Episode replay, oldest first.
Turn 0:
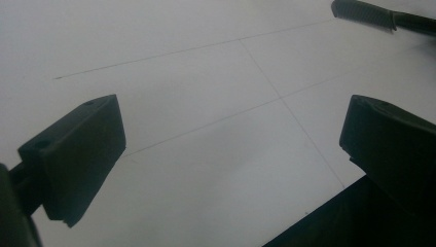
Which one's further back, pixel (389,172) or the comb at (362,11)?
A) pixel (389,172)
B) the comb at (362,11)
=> B
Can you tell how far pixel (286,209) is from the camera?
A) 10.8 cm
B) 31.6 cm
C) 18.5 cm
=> C
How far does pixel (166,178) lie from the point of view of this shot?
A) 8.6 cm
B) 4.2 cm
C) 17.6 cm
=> C
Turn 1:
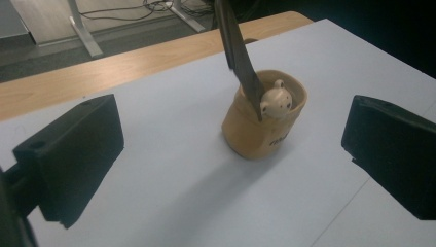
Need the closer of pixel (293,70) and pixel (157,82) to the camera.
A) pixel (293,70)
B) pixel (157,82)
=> B
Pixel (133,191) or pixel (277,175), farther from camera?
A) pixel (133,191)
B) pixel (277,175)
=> B
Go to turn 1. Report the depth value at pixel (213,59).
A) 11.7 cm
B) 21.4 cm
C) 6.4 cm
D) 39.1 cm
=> D
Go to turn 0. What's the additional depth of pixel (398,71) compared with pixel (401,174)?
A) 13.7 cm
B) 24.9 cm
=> B
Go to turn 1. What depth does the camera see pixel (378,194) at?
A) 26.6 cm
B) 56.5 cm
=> A
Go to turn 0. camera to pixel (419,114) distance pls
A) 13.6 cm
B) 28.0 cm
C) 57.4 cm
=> B
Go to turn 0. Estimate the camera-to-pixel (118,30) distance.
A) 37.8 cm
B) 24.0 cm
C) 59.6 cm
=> B
